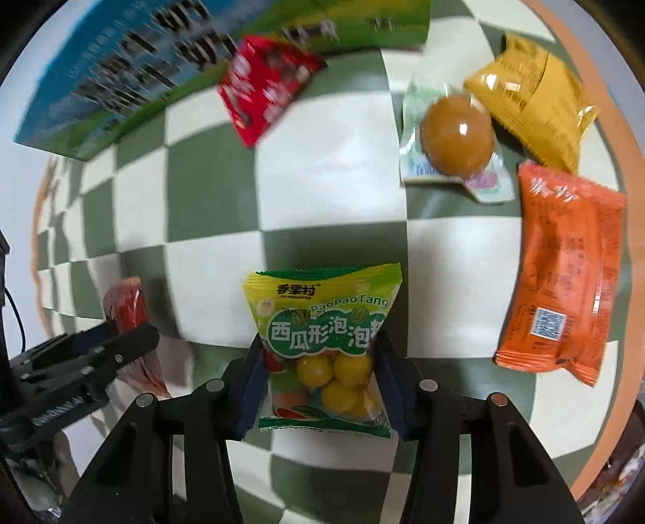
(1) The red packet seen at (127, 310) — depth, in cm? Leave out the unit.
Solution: 12.8
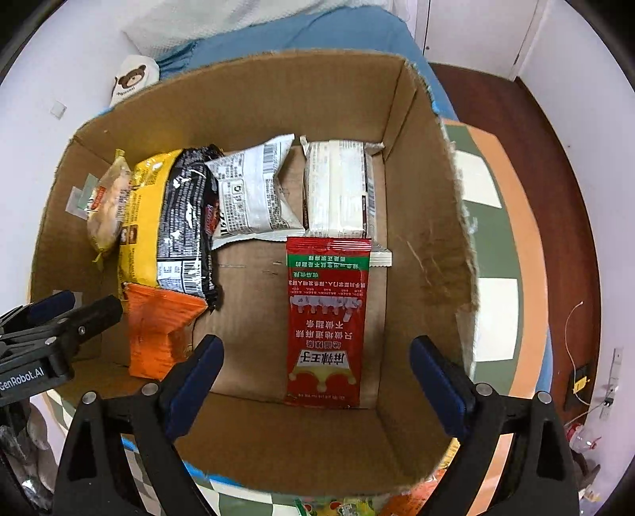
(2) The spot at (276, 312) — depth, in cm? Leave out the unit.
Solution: 19.3
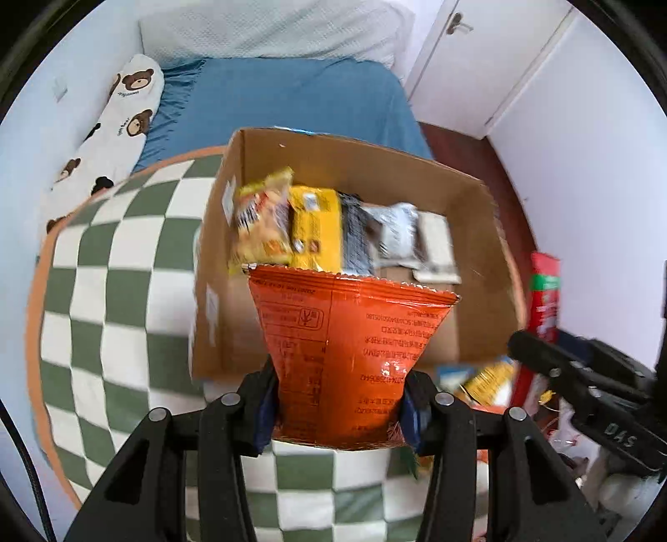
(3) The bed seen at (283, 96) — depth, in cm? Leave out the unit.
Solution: 86.5
